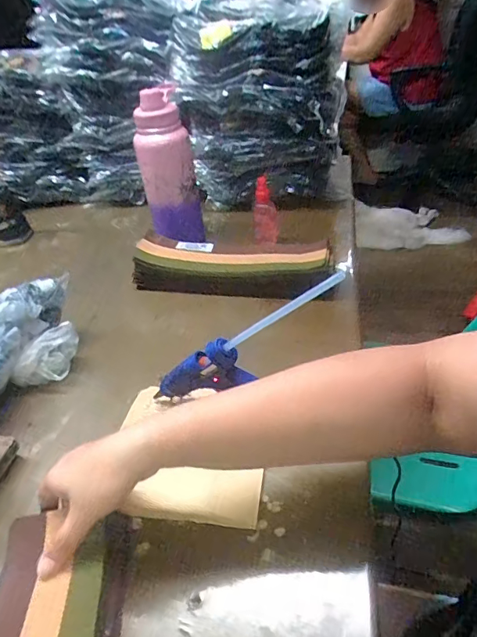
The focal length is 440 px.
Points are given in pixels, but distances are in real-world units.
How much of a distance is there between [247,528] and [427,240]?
209.3 cm

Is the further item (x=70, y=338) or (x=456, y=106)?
(x=456, y=106)

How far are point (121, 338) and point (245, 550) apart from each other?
0.385 m

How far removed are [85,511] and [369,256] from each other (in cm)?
207.0

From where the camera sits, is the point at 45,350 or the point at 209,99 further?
the point at 209,99

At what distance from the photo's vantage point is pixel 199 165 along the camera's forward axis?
2.915 ft

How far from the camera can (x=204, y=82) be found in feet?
2.587

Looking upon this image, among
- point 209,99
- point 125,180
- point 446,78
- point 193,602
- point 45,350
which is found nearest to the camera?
point 193,602

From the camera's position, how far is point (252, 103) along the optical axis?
0.764 m

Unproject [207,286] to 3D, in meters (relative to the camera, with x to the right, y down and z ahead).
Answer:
(-0.048, -0.050, 0.688)

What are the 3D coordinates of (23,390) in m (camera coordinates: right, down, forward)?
(-0.270, 0.091, 0.557)

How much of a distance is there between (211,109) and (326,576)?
749mm

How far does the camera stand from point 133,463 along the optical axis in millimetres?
325

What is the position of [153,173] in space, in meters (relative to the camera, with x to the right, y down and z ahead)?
(-0.139, -0.237, 0.726)

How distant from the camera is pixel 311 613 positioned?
1.087ft

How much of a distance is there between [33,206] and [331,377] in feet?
3.273

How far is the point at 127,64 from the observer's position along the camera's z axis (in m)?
0.842

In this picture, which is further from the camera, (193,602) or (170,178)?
(170,178)

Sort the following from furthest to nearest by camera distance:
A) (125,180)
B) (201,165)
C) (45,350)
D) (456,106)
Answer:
1. (456,106)
2. (125,180)
3. (201,165)
4. (45,350)

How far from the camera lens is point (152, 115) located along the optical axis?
0.706 meters

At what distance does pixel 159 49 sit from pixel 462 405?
0.808 m

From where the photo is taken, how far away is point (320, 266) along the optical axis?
62.6 cm

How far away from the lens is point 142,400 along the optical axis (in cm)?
52.0
